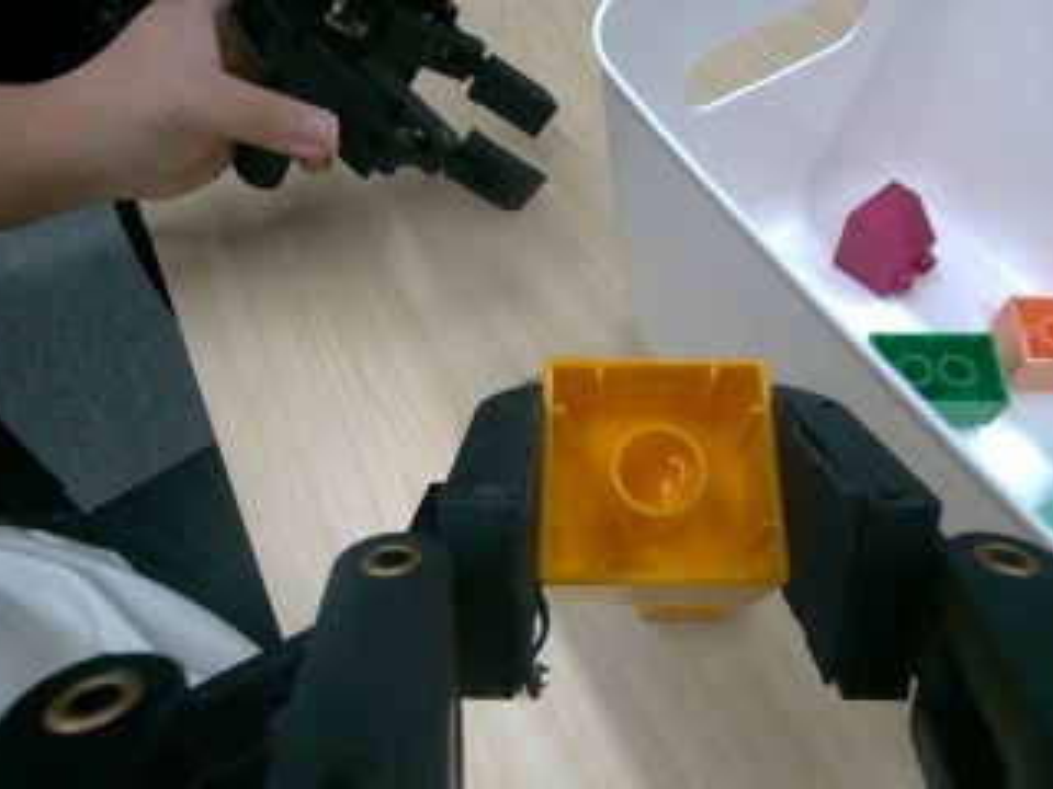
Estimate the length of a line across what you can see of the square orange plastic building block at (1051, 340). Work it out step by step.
Physical span ≈ 3.7 cm
Edge pixels: (1051, 297), (1051, 389)
Span in the image = 389 - 297 = 92 px
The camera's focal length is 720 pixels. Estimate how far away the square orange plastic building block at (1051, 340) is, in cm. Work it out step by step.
Distance from the camera = focal length · physical span / span in the image = 720 · 3.7 / 92 = 29.0 cm
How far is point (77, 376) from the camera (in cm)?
108.8
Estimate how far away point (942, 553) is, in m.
0.071
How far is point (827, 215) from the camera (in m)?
0.344
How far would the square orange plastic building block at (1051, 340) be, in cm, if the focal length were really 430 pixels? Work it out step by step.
Distance from the camera = focal length · physical span / span in the image = 430 · 3.7 / 92 = 17.3 cm
